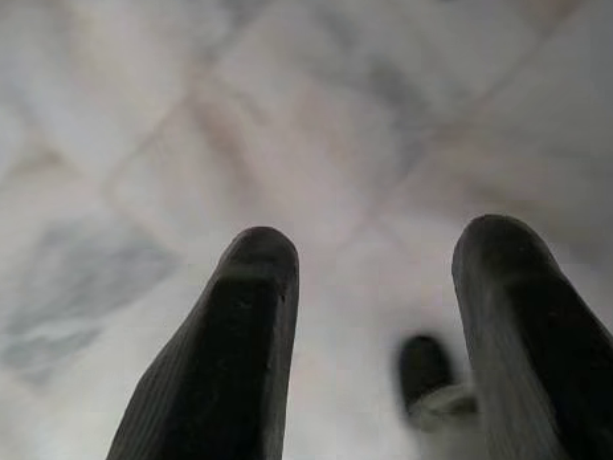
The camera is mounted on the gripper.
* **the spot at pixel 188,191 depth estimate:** 67.7 centimetres.
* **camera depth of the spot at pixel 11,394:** 69.8 centimetres.
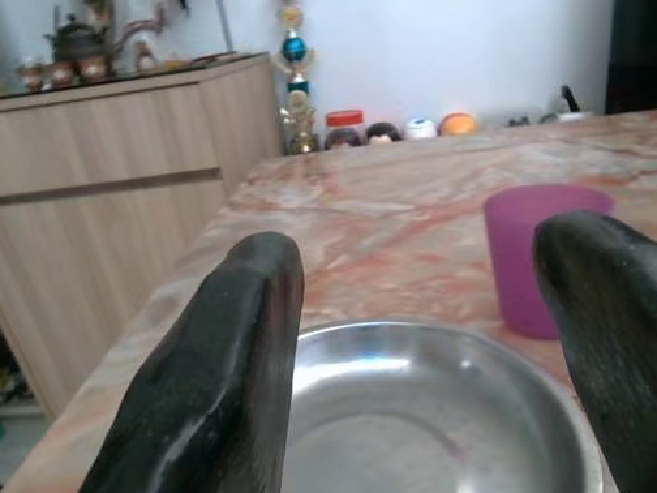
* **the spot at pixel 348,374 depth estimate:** 29.9 centimetres.
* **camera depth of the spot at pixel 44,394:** 121.5 centimetres.
